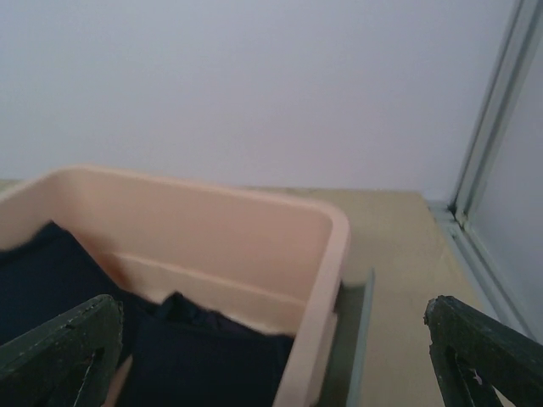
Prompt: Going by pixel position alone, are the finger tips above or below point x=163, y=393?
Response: The finger tips appear above point x=163, y=393 in the image.

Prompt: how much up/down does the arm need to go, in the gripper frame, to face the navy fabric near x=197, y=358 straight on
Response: Estimate: 16.4 cm down.

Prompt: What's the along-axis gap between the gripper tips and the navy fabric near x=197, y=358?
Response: I'd say 11.6 cm.

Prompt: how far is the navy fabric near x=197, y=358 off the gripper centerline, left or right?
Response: Best guess: 6.4 cm left.

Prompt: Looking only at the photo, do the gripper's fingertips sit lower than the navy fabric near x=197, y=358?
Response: No.

